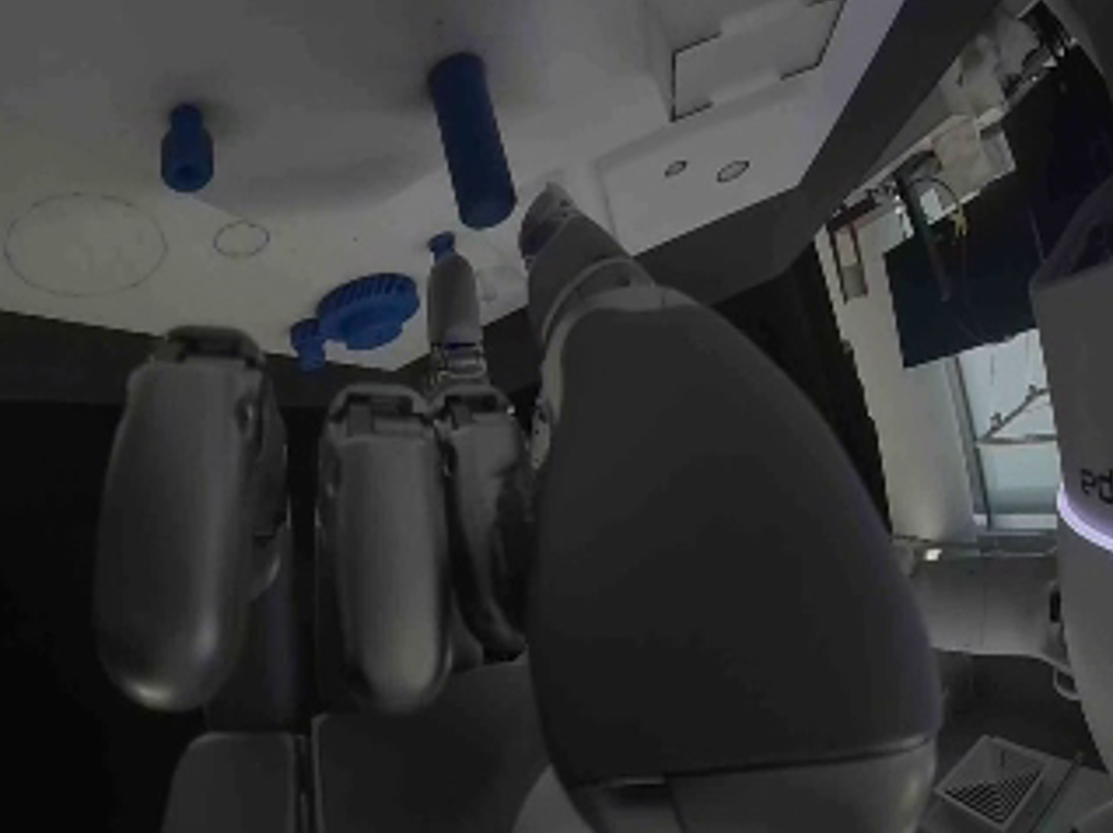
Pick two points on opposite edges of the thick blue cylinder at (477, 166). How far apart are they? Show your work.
Actual size: about 4.4 cm
Edge pixels: (451, 56), (492, 226)
Size in the image = sqrt((492 - 451)^2 + (226 - 56)^2) = 175 px
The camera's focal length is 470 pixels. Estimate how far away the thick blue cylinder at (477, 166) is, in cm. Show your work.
Distance = focal length * actual size / size in the image = 470 * 4.4 / 175 = 11.8 cm
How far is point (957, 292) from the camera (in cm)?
133.8
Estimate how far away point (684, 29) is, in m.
0.139
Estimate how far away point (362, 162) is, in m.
0.154
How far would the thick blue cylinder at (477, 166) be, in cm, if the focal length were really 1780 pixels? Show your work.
Distance = focal length * actual size / size in the image = 1780 * 4.4 / 175 = 44.8 cm
